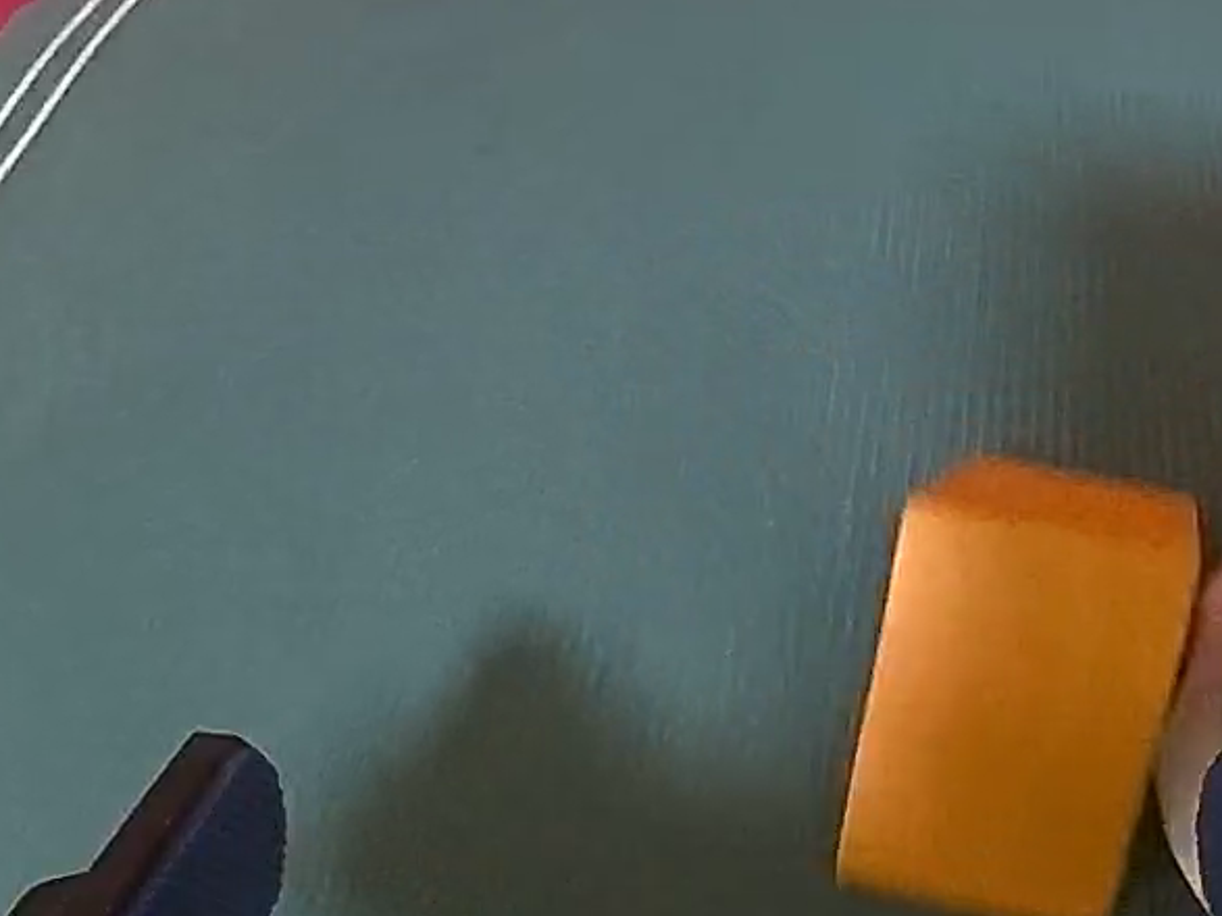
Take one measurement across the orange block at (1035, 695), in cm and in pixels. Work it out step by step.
True span ≈ 3.0 cm
Opposite edges: (872, 659), (1164, 725)
Span in the image = √((1164 − 872)² + (725 − 659)²) = 299 px
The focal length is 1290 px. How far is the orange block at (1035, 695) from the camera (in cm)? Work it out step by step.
Distance = focal length × true span / span in the image = 1290 × 3.0 / 299 = 12.9 cm
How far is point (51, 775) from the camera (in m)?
0.150
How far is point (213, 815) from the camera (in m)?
0.096
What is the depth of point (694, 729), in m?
0.146
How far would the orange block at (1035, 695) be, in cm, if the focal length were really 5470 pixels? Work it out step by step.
Distance = focal length × true span / span in the image = 5470 × 3.0 / 299 = 54.9 cm
